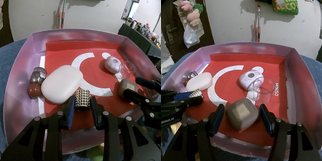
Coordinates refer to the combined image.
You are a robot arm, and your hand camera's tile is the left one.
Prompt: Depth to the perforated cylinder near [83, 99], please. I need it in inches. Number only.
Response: 4.2

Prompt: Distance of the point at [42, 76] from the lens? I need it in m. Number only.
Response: 0.125

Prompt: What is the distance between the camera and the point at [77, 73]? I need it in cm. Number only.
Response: 14.0

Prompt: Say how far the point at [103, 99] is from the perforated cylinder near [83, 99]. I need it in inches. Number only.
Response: 2.1

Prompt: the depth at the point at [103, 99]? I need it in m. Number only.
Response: 0.141

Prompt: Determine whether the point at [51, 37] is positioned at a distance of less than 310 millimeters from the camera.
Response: Yes

